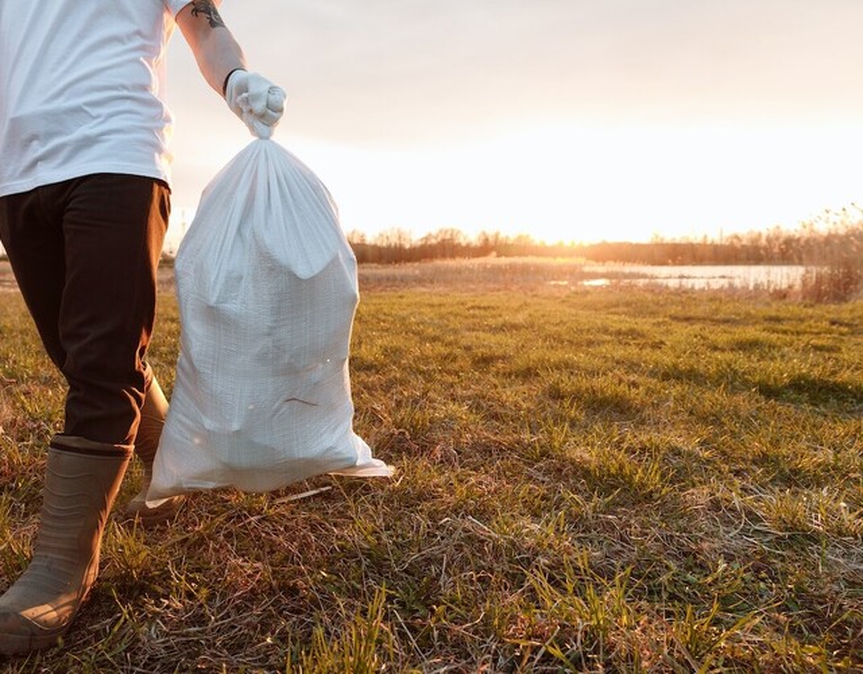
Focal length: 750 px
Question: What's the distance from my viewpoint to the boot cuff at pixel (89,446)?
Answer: About 1.45 meters

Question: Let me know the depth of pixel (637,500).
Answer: About 1.95 meters

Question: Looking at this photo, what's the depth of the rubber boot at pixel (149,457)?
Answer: About 1.81 meters

